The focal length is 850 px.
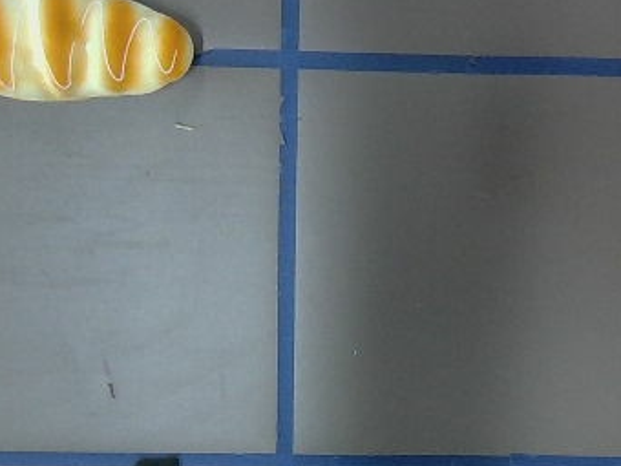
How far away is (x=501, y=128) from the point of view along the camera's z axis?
462 mm

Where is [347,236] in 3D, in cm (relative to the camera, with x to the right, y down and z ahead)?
(2.1, 0.2, 47.2)

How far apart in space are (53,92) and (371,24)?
167 millimetres

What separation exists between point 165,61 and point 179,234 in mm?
95

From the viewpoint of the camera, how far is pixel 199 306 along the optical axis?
0.48 metres

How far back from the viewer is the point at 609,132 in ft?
1.51

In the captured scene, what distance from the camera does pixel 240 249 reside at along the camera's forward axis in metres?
0.47

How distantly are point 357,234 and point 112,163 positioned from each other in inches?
5.45

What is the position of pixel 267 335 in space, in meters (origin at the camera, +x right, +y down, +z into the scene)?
(-0.024, 0.058, 0.481)

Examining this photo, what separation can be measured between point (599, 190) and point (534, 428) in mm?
143

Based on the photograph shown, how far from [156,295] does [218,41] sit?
0.14m

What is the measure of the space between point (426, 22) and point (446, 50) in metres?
0.02

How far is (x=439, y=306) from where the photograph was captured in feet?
1.56

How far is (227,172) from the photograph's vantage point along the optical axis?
469mm

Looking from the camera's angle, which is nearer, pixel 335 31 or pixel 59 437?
pixel 335 31

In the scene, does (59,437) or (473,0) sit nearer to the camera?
(473,0)

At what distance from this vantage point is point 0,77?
16.89 inches

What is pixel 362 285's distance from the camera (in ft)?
1.56

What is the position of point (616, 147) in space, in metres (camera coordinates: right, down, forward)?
(0.169, -0.048, 0.461)

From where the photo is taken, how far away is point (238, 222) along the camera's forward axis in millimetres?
473

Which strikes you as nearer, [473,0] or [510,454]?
[473,0]
